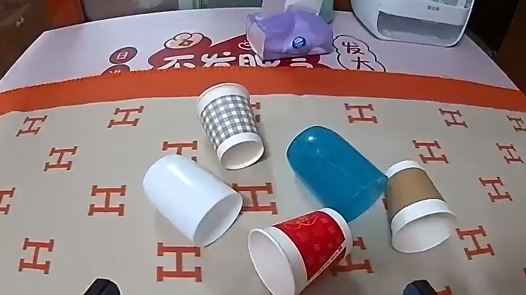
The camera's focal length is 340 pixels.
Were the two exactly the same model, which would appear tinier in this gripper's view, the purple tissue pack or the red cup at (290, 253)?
the purple tissue pack

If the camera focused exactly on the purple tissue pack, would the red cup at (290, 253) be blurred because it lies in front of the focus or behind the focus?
in front of the focus

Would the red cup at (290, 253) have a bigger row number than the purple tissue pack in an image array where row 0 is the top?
yes

